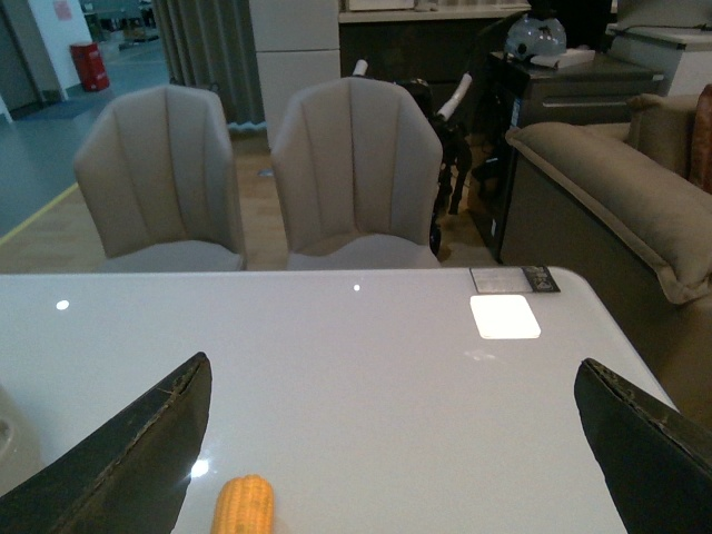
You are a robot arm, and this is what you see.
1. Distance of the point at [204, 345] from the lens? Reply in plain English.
Looks like 64.1 cm.
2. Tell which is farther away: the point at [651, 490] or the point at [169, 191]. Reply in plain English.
The point at [169, 191] is more distant.
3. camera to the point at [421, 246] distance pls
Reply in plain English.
Roughly 125.2 cm from the viewpoint.
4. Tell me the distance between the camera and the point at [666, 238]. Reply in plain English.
Around 99.3 cm.
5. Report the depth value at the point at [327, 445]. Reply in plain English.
The point at [327, 445] sits about 48.9 cm away.
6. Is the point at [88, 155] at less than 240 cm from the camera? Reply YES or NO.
YES
